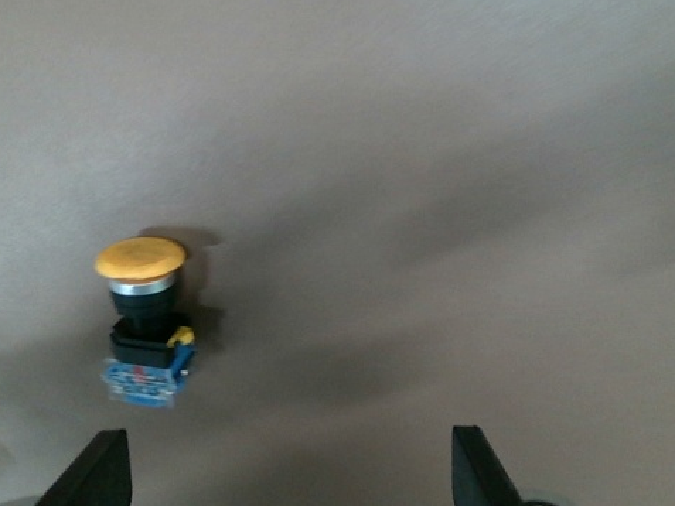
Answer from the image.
The point at (245, 136) — depth? Answer in a sentence. -> Along the camera's viewing axis, the point at (245, 136) is 0.239 m out.
Let me know the depth of the point at (14, 161). Answer in a sentence. -> The range from the camera to the point at (14, 161) is 0.262 m.
From the camera, how far is the point at (638, 243)? Answer in a sentence. -> The depth at the point at (638, 243) is 0.227 m.
Tell me how far into the scene the point at (640, 130) sits, measured from the camera. Answer in a sentence. -> In this image, the depth of the point at (640, 130) is roughly 0.212 m.
Looking at this photo, is the point at (617, 77) or the point at (111, 249) farther from where the picture was taken? Answer in a sentence. -> Between the point at (617, 77) and the point at (111, 249), the one lying at greater depth is the point at (111, 249).
Could you tell me how far apart the point at (14, 161) and the point at (440, 205) really are? Answer in a sentence. -> Taking depth into account, the point at (14, 161) and the point at (440, 205) are 0.205 m apart.
For this image, is the point at (440, 205) less than 0.5 m away from the camera? Yes or no? -> Yes.
How far would I have to move to get from the point at (245, 136) to the point at (617, 77) in a straight line? Answer in a sentence. -> The distance separating the point at (245, 136) and the point at (617, 77) is roughly 0.151 m.
